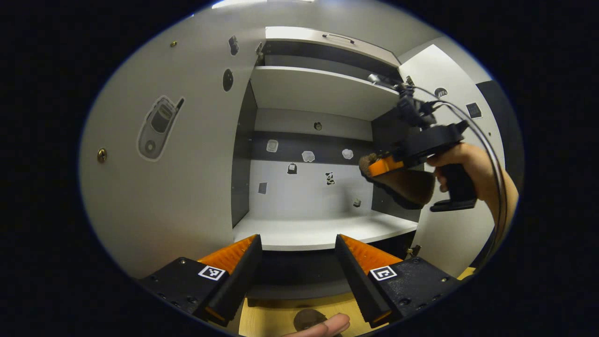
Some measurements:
Of pixel 365,253 and pixel 225,84, which has the smaller depth? -> Pixel 365,253, I think.
Could you tell me how far apart pixel 420,225 and pixel 236,269 really are? (in cm) -> The distance is about 43.0 cm.
Give me the depth of pixel 184,123. (in cm) -> Approximately 9.1 cm.
Give the depth of pixel 236,269 relative to the camera. (in cm) -> The depth is 7.7 cm.
Determine whether pixel 329,125 is positioned farther from the camera than pixel 420,225. -> Yep
How far is pixel 198,126 located from pixel 329,125? (in cm) -> Roughly 50.2 cm.
Need depth of pixel 198,126 from the camera. (in cm) -> Somewhere near 11.4 cm.
